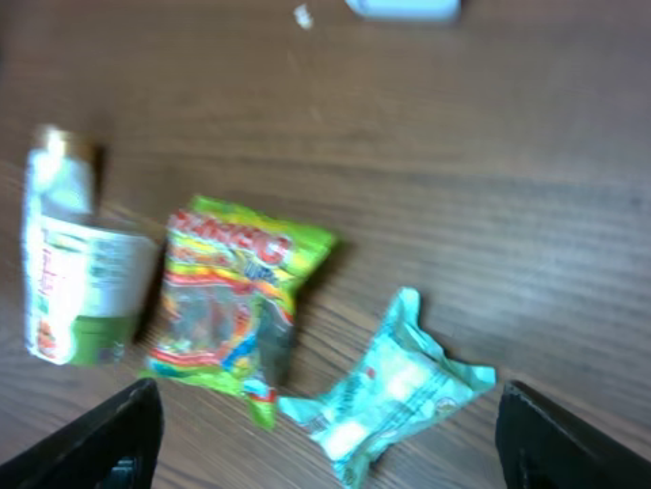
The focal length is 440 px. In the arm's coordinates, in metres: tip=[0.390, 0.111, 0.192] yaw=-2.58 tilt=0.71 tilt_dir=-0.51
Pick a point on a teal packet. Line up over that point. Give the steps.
Teal packet: pixel (407, 386)
Spot straight below the gripper: (444, 353)
Error right in the picture ≈ -0.018 m
Error up in the picture ≈ -0.016 m
Picture right, in the arm's axes = (cos(yaw), sin(yaw)) = (cos(-2.58), sin(-2.58)) = (-0.846, -0.533)
Picture up, in the arm's axes = (-sin(yaw), cos(yaw)) = (0.533, -0.846)
Move = error right × picture right + error up × picture up = -0.018 × (-0.846, -0.533) + (-0.016) × (0.533, -0.846) = (0.007, 0.023) m
Target = tip + move = (0.390, 0.111) + (0.007, 0.023) = (0.397, 0.134) m
Distance to move = √(0.007² + 0.023²) = 0.024 m
Lined up before moving (within 0.02 m)? 0.024 ≥ 0.02, so no
